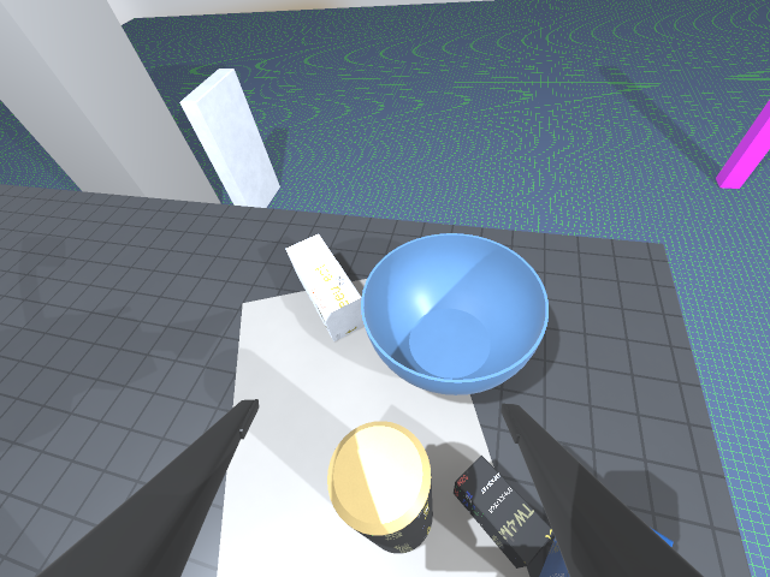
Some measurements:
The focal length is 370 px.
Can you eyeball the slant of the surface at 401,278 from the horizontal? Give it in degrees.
69
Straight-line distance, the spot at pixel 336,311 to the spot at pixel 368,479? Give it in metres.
0.19
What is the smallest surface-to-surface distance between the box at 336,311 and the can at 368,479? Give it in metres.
0.14
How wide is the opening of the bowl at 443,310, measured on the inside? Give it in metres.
0.15
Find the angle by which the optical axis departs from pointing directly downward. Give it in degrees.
39
